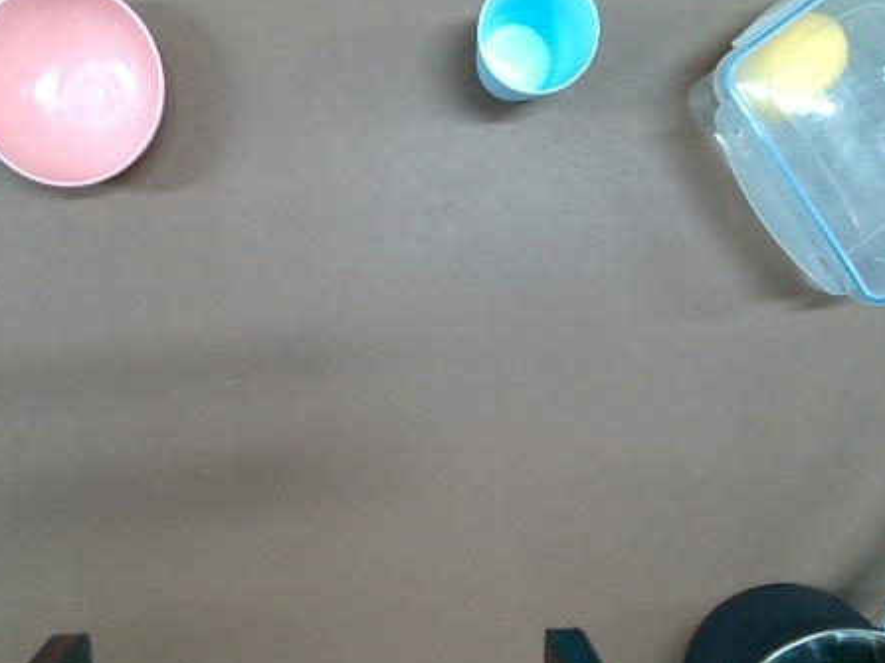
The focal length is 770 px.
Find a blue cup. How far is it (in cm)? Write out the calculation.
Position in the image: (537, 20)
Edge pixels: (478, 34), (598, 34)
Size in pixels = 598 - 478 = 120 px
Actual size ≈ 8.4 cm
Depth = focal length · actual size / size in pixels = 770 · 8.4 / 120 = 53.9 cm
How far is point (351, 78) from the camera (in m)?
0.556
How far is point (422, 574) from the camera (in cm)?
61.3
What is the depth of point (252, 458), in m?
0.597
